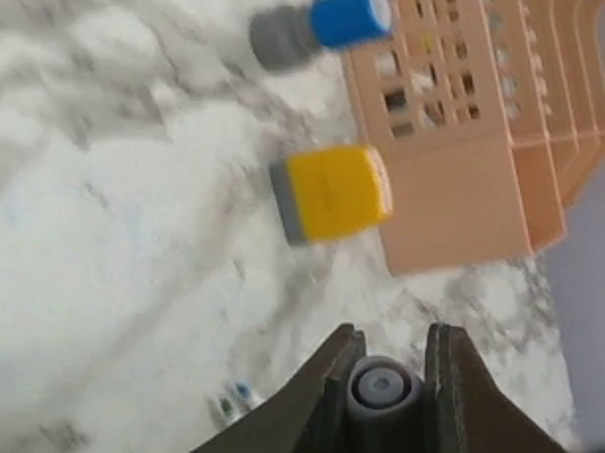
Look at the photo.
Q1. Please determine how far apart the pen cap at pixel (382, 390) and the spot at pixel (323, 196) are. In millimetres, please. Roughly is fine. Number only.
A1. 252

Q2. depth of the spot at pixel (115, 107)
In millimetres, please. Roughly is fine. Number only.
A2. 305

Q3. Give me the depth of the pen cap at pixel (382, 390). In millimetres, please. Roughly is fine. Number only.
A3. 116

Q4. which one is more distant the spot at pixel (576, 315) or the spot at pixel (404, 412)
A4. spot at pixel (576, 315)

